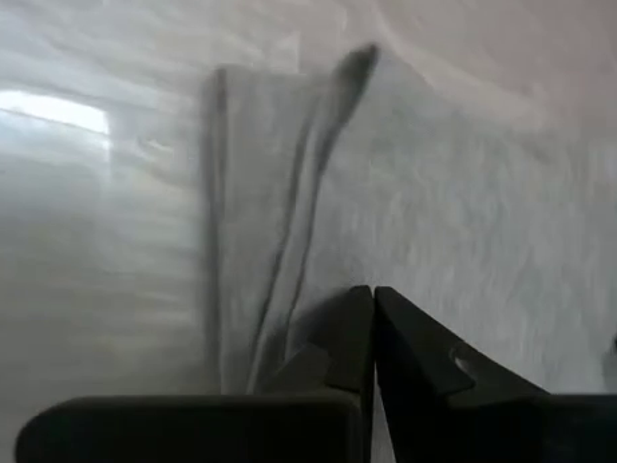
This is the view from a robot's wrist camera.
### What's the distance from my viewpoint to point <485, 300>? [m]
0.144 m.

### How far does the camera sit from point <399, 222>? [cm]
12.4 cm.

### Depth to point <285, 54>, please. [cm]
11.0 cm.

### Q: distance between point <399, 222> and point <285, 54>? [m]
0.055 m.

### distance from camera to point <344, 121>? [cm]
11.7 cm.

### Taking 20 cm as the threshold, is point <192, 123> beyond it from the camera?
No.

